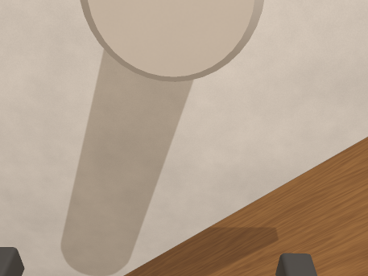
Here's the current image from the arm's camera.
Question: How far away does the point at (254, 5) sit from the point where this was shot? [cm] Round it. Digits only.
Answer: 13

Question: Could you figure out which of the point at (247, 246) and the can at pixel (172, 14) is farther away?
Answer: point at (247, 246)

Question: Does the point at (296, 84) sit beyond the 50 cm mark from the camera? (yes/no)
Answer: no

Question: In terms of distance from the camera, does the point at (175, 74) exceed the point at (318, 117)? (yes/no)
Answer: no

Question: Give me the depth of the point at (128, 50). [cm] Round it. Digits only.
Answer: 14

